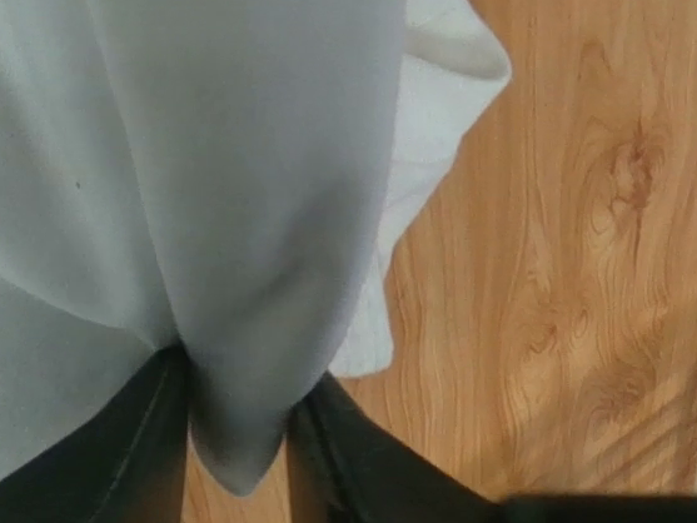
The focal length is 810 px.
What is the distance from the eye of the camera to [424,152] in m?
0.179

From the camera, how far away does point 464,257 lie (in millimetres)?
236

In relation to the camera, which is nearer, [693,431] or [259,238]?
[259,238]

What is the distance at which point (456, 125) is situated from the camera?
0.182m

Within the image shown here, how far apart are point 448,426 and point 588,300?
6.4cm

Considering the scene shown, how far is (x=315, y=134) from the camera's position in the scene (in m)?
0.119

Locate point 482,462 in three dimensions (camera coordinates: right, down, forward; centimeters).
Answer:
(4.8, 7.4, 30.5)

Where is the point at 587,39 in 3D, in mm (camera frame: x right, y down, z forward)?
(60, -57, 217)

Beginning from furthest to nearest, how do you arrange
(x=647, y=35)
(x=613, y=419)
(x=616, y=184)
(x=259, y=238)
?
(x=613, y=419) > (x=616, y=184) > (x=647, y=35) > (x=259, y=238)

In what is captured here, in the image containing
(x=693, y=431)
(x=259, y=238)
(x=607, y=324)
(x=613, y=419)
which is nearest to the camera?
(x=259, y=238)

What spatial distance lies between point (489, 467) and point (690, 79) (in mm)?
151

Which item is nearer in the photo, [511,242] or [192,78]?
[192,78]

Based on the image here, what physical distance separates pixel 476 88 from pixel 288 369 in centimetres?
8.1

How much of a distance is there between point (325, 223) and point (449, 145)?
0.226 ft

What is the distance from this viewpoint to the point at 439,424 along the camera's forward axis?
0.275 meters

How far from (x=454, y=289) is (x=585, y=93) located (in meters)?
0.064

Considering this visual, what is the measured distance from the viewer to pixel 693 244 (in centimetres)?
30.6

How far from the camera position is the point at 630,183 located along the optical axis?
10.34 inches

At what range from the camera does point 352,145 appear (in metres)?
0.123

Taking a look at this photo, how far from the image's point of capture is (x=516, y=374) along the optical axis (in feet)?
0.938

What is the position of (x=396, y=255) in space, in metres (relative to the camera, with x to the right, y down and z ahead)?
(0.012, -0.001, 0.218)

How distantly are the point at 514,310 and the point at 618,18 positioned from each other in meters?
0.092
